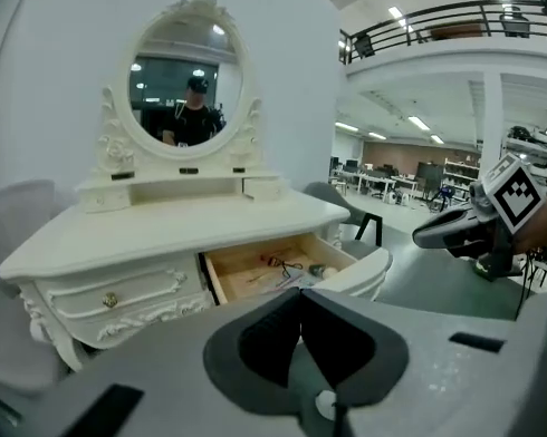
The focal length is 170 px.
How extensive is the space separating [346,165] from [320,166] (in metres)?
5.078

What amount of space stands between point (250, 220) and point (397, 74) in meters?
3.136

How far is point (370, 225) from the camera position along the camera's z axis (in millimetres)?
1040

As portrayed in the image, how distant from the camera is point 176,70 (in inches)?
19.11

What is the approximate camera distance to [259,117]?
67.7 centimetres

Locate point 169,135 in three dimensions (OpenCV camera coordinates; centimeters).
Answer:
(-41.4, -31.3, 56.9)

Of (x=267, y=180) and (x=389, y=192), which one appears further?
(x=389, y=192)

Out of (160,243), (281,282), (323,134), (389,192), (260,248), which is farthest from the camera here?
(389,192)

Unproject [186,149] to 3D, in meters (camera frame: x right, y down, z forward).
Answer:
(-0.339, -0.258, 0.594)

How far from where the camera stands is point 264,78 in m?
0.627

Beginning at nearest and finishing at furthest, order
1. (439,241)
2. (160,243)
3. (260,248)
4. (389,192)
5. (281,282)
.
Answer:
(439,241), (160,243), (281,282), (260,248), (389,192)

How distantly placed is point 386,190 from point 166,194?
5.711 meters

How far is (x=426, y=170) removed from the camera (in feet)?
14.716

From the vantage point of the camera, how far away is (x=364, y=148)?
208.44 inches

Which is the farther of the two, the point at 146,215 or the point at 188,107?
the point at 188,107

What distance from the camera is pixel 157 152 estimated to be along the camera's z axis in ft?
1.776

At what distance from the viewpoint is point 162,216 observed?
0.437 metres

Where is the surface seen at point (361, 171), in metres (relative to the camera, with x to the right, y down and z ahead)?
(3.063, -1.669, 5.261)

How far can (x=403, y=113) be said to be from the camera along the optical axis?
318.8 centimetres

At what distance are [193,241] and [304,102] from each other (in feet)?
2.821

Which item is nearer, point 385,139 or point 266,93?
point 266,93

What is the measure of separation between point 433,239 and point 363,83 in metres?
3.443

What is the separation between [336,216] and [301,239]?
0.137 meters
